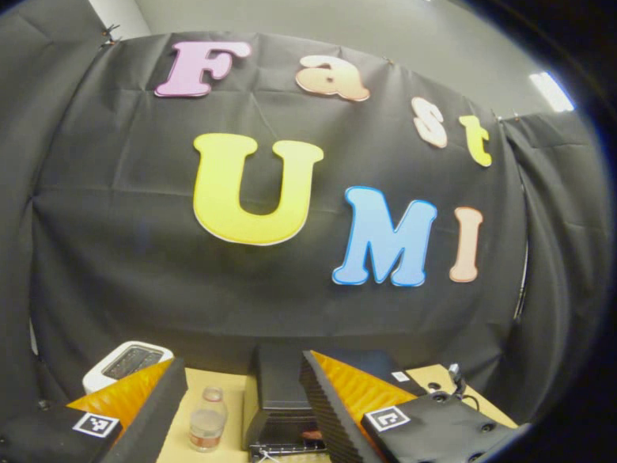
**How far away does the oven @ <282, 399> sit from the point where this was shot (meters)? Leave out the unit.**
0.338

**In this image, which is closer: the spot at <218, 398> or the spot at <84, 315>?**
spot at <218, 398>

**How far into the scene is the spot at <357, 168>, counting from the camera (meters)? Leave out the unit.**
0.733

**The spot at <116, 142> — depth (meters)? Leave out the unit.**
0.527

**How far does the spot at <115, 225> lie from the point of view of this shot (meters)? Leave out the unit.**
0.523

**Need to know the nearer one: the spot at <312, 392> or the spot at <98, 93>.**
spot at <312, 392>

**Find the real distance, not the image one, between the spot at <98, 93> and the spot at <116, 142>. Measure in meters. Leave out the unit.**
0.267

